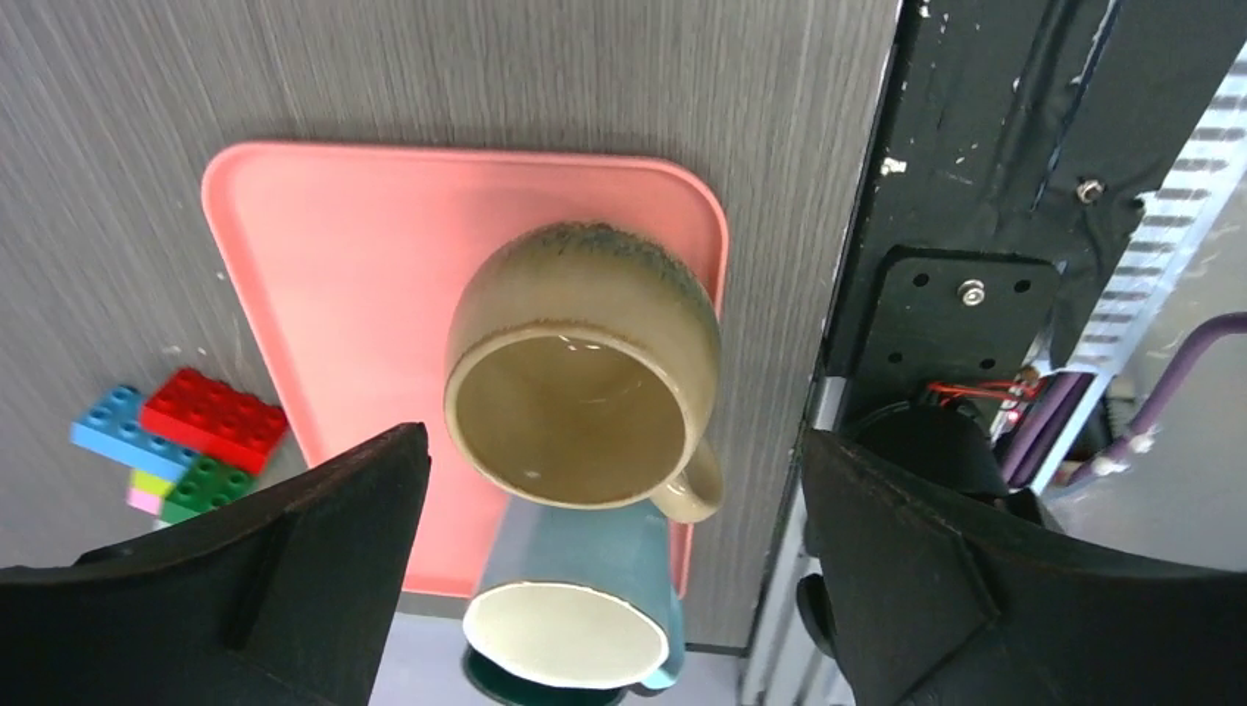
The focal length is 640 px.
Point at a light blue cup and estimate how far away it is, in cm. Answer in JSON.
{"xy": [574, 618], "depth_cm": 24.9}
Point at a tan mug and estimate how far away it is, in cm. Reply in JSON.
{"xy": [552, 316], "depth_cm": 19.3}
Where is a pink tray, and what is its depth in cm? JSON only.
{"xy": [356, 228], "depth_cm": 27.9}
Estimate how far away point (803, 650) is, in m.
0.456
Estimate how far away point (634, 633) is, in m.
0.250
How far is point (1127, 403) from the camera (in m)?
0.298
